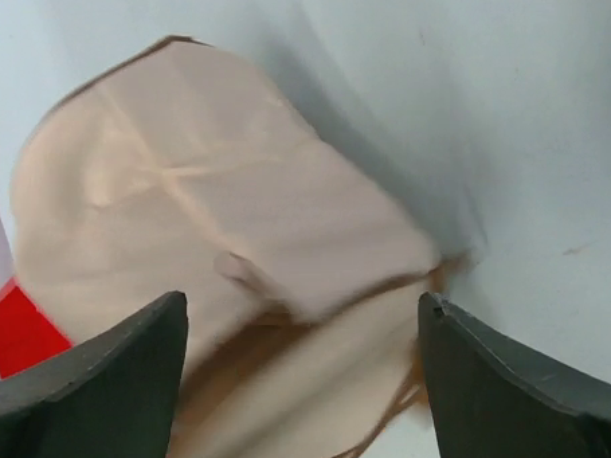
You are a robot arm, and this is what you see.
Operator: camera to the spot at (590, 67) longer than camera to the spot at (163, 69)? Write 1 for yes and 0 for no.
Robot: 0
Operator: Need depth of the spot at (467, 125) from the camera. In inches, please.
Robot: 10.2
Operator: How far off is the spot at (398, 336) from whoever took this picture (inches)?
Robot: 9.3
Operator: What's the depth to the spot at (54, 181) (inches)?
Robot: 9.9
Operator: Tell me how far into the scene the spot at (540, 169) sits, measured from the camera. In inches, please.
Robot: 9.4
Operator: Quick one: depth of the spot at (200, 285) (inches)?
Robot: 8.8
